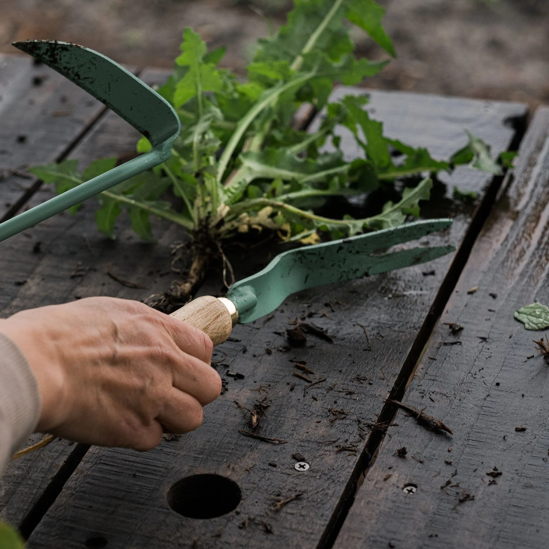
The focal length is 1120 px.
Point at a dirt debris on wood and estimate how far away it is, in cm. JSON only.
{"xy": [423, 417], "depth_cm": 65.6}
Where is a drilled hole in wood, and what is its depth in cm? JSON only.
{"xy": [204, 496], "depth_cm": 63.5}
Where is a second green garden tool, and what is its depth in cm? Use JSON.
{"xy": [309, 274], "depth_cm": 75.5}
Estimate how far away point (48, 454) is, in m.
0.644
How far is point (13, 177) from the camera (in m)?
0.926
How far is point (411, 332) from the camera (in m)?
0.733
